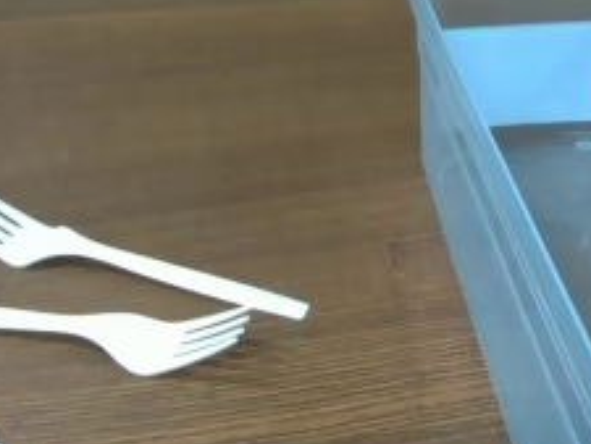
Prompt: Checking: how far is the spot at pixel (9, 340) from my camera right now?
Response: 34.8cm

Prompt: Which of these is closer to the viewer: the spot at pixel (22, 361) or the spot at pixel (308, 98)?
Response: the spot at pixel (22, 361)

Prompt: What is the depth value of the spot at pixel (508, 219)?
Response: 23.3cm

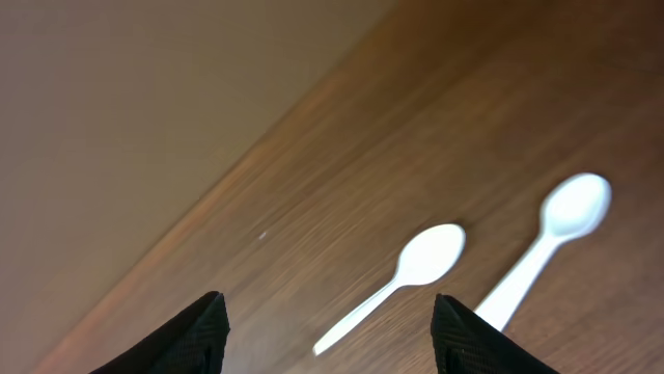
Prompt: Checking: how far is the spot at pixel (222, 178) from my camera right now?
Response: 42.7cm

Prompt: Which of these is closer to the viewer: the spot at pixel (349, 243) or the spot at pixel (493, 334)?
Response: the spot at pixel (493, 334)

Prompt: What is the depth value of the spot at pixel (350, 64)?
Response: 40.2cm

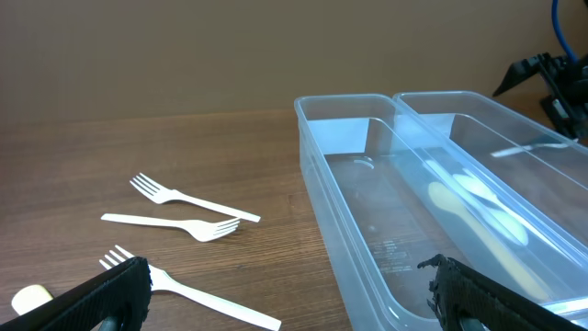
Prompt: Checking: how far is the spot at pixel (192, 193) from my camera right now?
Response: 37.9cm

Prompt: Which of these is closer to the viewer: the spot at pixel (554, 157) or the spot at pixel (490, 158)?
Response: the spot at pixel (554, 157)

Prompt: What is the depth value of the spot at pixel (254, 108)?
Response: 60.2cm

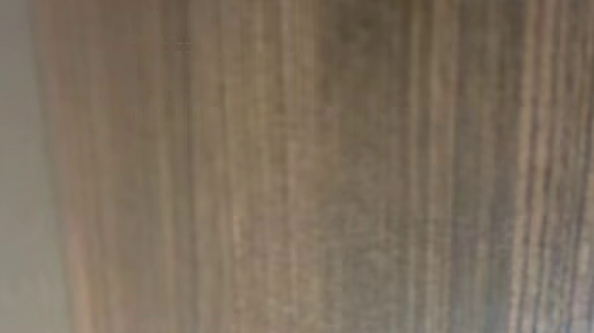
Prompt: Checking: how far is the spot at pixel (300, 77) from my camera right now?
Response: 16.9cm

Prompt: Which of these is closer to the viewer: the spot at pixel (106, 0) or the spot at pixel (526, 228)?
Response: the spot at pixel (526, 228)

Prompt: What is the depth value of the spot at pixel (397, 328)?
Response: 15.2cm

